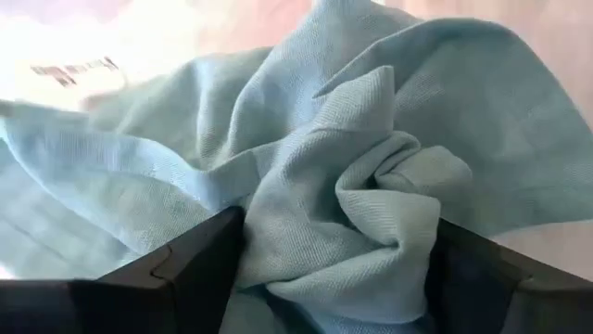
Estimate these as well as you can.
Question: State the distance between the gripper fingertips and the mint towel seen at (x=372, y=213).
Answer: About 3cm from the mint towel seen at (x=372, y=213).

